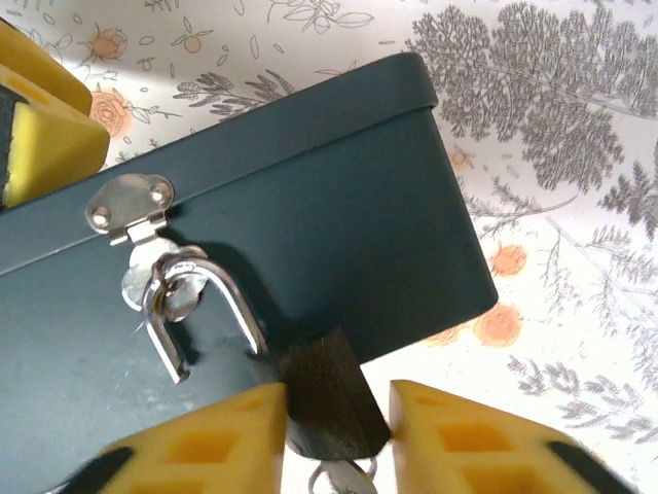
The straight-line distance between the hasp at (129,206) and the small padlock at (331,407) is 68 mm.
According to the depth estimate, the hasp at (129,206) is 99 mm from the camera.
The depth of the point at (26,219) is 100 mm.
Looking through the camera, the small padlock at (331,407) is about 88 mm away.
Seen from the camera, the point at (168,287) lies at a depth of 102 mm.
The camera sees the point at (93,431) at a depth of 106 mm.
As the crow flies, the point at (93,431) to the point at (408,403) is 86 mm.
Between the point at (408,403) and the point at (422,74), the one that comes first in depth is the point at (408,403).
